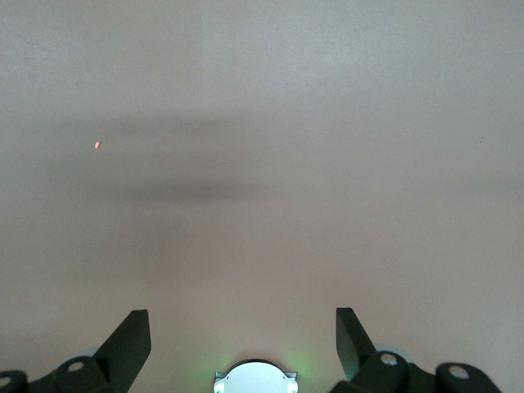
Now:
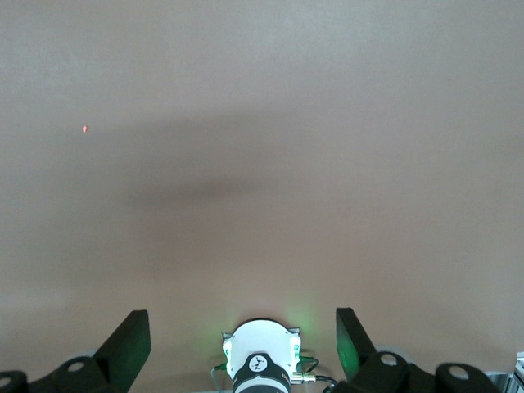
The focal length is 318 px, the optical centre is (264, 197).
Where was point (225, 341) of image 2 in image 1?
[217, 382]
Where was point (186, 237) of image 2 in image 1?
[189, 268]
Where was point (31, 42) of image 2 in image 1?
[51, 48]
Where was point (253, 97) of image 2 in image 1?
[282, 132]
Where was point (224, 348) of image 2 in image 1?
[216, 389]
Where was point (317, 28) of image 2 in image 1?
[356, 71]
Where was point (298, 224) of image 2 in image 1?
[310, 266]
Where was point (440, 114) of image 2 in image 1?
[467, 170]
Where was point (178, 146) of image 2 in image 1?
[195, 173]
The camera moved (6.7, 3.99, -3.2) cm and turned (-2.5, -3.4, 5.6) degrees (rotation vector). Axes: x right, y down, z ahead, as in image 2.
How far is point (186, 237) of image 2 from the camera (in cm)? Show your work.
Match in image 1: (189, 268)
Lens distortion: small
Corrected for the turn = (189, 268) rotated by (2.5, 3.4, -5.6) degrees = (216, 259)
Disparity in x = 216 - 186 = 30 px
Pixels from centre = 216 - 264 = -48 px
Depth = (focal length * move right - pixels from centre * move ahead) / disparity = (318 * 6.7 - (-48) * (-3.2)) / 30 = (2130.6 - 153.6) / 30 = 1977 / 30 = 65.9 cm
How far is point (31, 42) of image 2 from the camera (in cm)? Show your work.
Match in image 1: (51, 48)
Lens distortion: small
Corrected for the turn = (51, 48) rotated by (2.5, 3.4, -5.6) degrees = (60, 57)
Disparity in x = 60 - 31 = 29 px
Pixels from centre = 60 - 264 = -204 px
Depth = (focal length * move right - pixels from centre * move ahead) / disparity = (318 * 6.7 - (-204) * (-3.2)) / 29 = (2130.6 - 652.8) / 29 = 1477.8 / 29 = 51.0 cm
